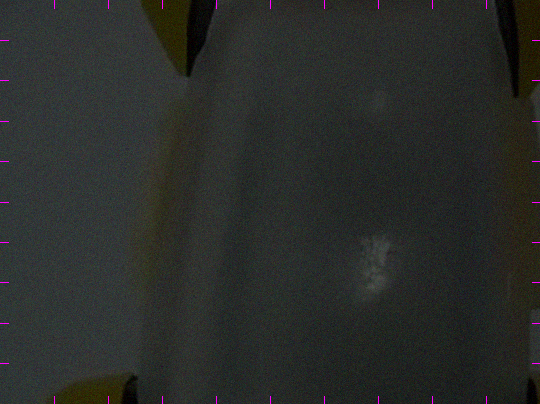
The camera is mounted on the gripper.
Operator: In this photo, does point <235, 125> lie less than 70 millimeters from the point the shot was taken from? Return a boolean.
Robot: False
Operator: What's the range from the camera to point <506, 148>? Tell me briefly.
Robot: 118 millimeters, roughly.
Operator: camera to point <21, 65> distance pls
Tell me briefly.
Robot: Depth: 294 millimeters.
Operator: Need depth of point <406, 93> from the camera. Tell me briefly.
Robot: Its depth is about 133 millimeters.
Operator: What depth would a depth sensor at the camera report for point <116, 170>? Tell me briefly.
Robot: 222 millimeters from the camera.
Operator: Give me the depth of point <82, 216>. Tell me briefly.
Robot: 219 millimeters or so.
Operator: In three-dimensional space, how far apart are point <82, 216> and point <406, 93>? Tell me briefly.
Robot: About 188 millimeters apart.
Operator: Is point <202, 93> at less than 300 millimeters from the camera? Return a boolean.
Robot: True
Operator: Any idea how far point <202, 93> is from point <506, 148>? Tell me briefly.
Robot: Estimated: 117 millimeters.
